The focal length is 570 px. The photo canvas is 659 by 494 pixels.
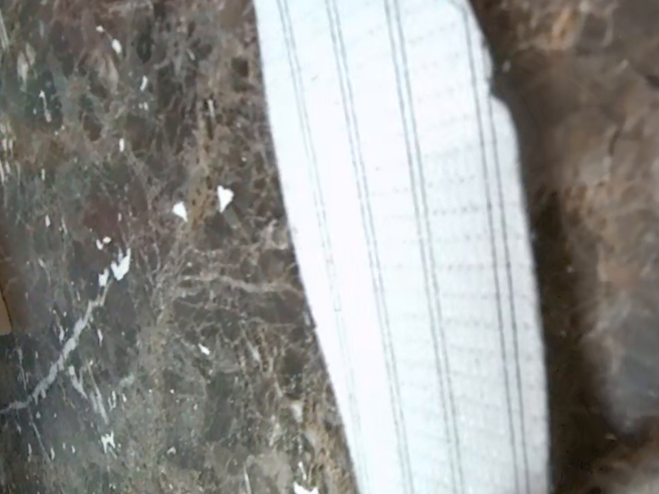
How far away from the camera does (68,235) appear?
284 millimetres

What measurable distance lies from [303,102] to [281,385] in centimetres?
7.2

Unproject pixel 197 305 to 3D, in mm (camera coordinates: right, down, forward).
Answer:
(-37, 17, 196)

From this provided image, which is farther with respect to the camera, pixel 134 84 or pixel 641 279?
pixel 134 84

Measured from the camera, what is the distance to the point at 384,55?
0.343ft

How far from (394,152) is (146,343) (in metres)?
0.157

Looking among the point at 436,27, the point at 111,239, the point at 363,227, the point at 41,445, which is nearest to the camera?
the point at 436,27

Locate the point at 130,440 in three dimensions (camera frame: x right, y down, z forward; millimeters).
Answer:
(-76, 75, 269)

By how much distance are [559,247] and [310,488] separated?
0.104 m

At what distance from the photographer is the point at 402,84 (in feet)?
0.334

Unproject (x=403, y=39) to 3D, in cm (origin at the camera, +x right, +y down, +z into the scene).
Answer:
(1.3, -3.3, 10.0)

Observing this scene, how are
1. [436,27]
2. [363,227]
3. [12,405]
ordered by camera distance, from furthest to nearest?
[12,405], [363,227], [436,27]

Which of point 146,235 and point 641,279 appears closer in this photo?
point 641,279

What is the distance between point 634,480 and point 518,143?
0.175ft

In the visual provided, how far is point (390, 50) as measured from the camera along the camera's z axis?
0.103m

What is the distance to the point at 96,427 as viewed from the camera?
0.306m

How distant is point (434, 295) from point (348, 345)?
0.033 meters

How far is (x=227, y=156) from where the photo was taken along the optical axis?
0.166 metres

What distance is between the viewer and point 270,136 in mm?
148

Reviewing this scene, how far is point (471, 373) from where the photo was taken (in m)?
0.097

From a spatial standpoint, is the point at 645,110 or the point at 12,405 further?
the point at 12,405

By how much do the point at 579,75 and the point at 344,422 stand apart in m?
0.091

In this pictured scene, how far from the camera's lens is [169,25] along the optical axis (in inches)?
7.05
